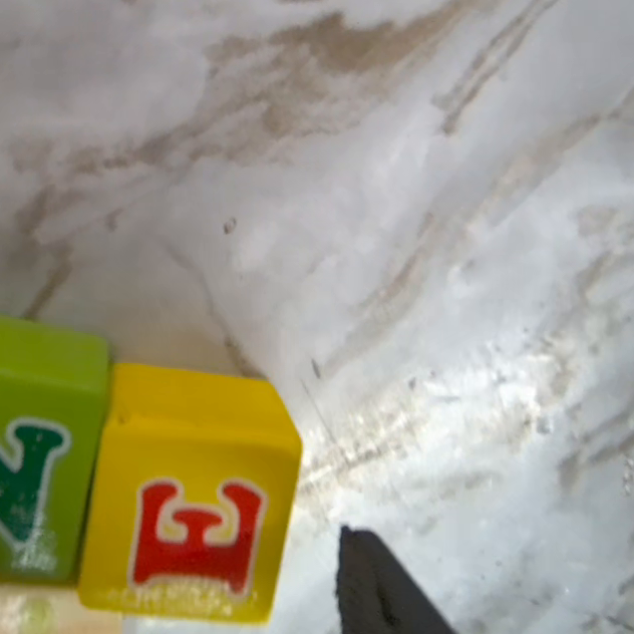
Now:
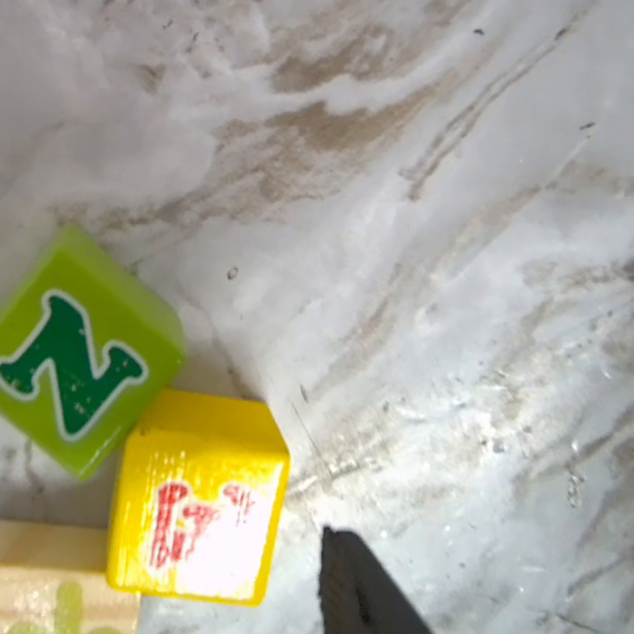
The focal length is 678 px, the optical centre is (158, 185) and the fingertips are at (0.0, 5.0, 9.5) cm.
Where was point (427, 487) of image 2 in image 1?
[460, 475]
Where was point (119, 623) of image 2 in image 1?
out of view
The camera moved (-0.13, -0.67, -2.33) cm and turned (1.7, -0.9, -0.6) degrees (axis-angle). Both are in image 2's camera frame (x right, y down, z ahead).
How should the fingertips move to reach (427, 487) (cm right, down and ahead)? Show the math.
Match in image 1: (460, 475)
Lens distortion: small
Without the rotation = (460, 475) rotated by (-1.7, 0.9, 0.6) degrees = (474, 505)
Disparity in x = 474 − 427 = 47 px
Pixels from centre = 474 − 158 = 316 px
Depth = (focal length × move right − pixels from centre × move ahead) ÷ disparity = (678 × (-0.13) − 316 × (-2.33)) ÷ 47 = (-88.14 − (-736.28)) ÷ 47 = 648.14 ÷ 47 = 13.8 cm
Right of the camera ≈ 5.5 cm
Down from the camera ≈ 5.7 cm
Offset = (right, down, depth) − fingertips = (5.5, 5.7, 13.8) − (0.0, 5.0, 9.5) = (5.5, 0.7, 4.3) cm
Between the fingers? no
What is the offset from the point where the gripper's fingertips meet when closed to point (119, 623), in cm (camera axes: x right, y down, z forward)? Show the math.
Match in image 1: out of view, so can't triangulate
Depth ≈ 12.6 cm
Right of the camera ≈ -0.7 cm
Down from the camera ≈ 7.6 cm
Offset = (right, down, depth) − fingertips = (-0.7, 7.6, 12.6) − (0.0, 5.0, 9.5) = (-0.7, 2.6, 3.1) cm
Between the fingers? no
